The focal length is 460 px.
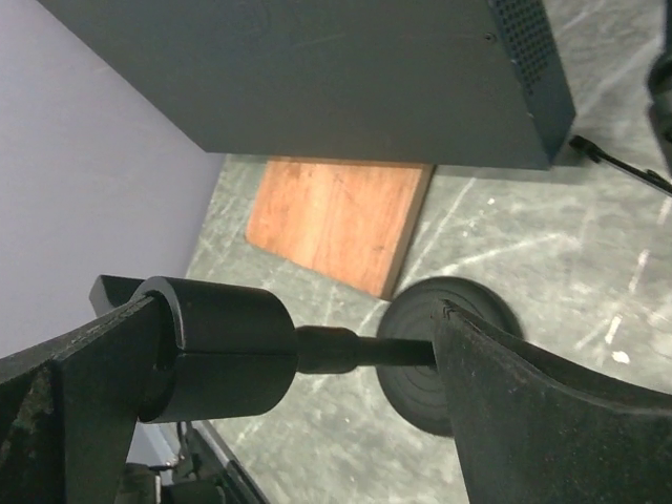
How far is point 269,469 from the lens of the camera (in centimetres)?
43.4

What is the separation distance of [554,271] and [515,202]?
5.6 cm

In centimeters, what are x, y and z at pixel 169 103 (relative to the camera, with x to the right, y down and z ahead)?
(-18.7, -16.7, 49.9)

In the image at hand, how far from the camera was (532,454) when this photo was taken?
0.272ft

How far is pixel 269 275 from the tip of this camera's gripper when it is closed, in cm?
35.2

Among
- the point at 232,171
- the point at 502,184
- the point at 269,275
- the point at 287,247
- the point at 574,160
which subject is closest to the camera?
the point at 574,160

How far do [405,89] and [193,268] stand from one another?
436 mm

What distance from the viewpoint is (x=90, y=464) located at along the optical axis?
0.329 ft

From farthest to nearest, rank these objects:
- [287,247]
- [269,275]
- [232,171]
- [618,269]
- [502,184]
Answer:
[232,171], [269,275], [287,247], [502,184], [618,269]

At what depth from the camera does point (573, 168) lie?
11.64 inches

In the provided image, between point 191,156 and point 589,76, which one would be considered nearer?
point 589,76

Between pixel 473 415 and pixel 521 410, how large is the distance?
0.027 m

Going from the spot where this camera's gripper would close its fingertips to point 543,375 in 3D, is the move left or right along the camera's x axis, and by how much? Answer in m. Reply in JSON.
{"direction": "right", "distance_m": 0.052}

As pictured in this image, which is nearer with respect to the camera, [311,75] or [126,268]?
[311,75]

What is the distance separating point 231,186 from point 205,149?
5.7 cm

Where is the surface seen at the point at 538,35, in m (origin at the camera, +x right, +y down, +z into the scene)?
(0.101, -0.108, 0.231)

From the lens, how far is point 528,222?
0.309 metres

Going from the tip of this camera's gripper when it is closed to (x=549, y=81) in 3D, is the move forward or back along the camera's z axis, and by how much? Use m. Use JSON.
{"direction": "forward", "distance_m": 0.102}

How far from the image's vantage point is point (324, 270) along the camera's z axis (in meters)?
0.417

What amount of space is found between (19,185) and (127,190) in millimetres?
122

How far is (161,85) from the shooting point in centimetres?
46.5

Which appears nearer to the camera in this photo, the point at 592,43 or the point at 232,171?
the point at 592,43

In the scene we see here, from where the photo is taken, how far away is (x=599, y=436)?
2.52 inches

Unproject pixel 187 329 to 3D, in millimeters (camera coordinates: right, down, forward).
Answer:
(-45, 23, 135)

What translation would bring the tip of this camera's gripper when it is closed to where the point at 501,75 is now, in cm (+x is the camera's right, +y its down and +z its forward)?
(9.7, -10.7, 8.5)

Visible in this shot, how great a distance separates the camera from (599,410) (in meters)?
0.064

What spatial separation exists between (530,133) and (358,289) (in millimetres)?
194
